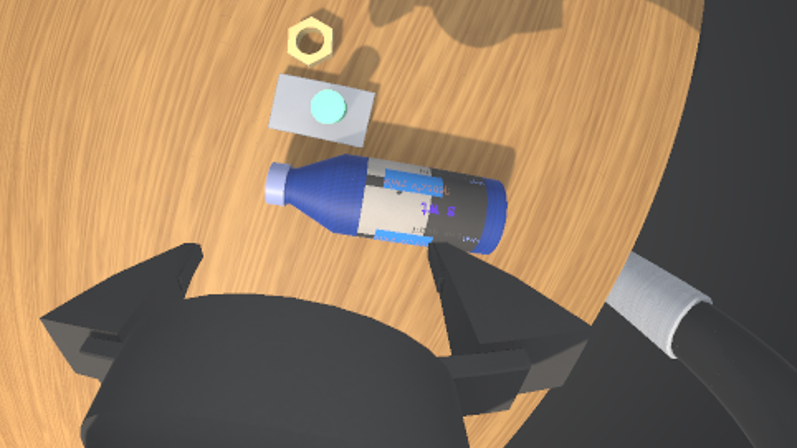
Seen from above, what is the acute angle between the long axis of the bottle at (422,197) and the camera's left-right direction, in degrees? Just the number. 10
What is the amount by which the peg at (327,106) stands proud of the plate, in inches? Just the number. 2
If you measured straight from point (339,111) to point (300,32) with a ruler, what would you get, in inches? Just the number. 3
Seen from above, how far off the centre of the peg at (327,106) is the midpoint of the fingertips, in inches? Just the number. 2
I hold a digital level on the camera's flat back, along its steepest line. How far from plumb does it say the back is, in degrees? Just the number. 73
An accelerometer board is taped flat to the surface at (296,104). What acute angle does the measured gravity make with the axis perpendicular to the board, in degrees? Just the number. 0
